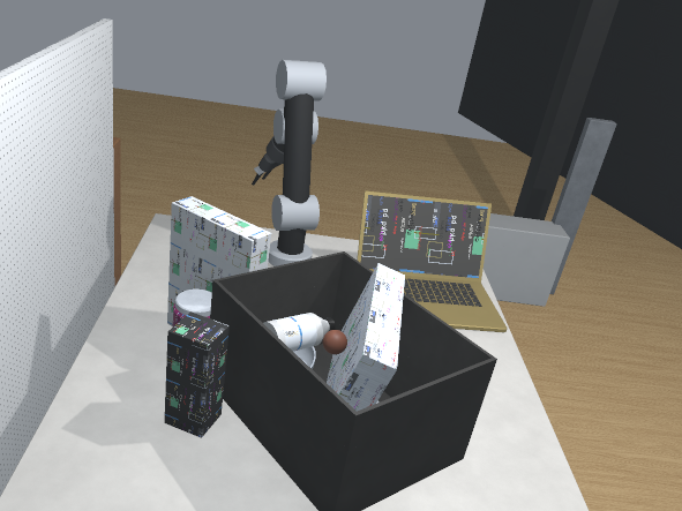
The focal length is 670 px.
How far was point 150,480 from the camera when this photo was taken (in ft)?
3.356

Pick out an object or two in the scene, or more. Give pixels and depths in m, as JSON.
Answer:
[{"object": "box", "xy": [195, 373], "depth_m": 1.069}, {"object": "ball", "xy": [335, 342], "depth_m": 1.128}, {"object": "bottle", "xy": [301, 330], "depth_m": 1.212}]

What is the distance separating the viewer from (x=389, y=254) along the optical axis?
174.5 cm

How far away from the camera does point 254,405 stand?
113.1 cm

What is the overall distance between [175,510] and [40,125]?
767 mm

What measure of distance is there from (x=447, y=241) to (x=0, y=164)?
1.081m

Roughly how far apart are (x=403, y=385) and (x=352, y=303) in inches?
7.66

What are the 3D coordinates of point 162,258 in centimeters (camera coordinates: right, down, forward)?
(-44.6, 0.9, 165.5)

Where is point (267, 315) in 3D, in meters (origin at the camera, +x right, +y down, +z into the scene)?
(-0.143, 0.116, 1.286)

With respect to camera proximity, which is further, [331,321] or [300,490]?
[331,321]

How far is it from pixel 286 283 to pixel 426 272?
58.5 centimetres

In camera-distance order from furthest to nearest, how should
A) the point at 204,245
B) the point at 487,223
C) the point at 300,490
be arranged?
the point at 487,223 > the point at 204,245 > the point at 300,490

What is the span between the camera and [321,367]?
4.449 ft

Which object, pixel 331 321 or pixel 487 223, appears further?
pixel 487 223

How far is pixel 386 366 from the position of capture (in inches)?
38.27

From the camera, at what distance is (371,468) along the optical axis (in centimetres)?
100.0

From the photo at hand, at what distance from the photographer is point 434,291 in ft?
5.592

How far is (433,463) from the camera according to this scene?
1.122m
